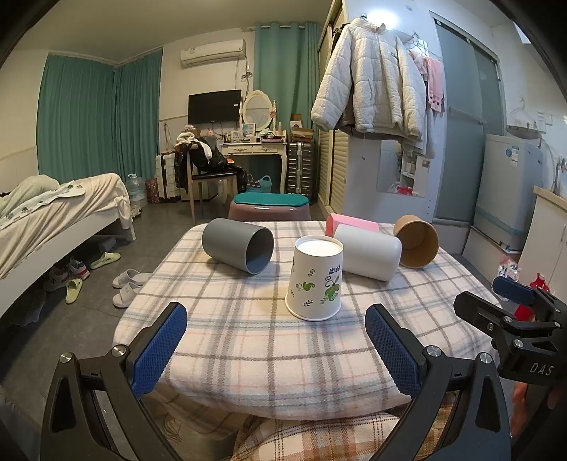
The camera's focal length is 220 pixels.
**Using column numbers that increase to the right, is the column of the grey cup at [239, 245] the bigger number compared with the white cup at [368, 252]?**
no

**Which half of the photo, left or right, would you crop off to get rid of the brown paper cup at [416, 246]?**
right

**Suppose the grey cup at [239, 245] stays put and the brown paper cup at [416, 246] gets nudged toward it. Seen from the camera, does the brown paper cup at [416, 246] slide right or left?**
left

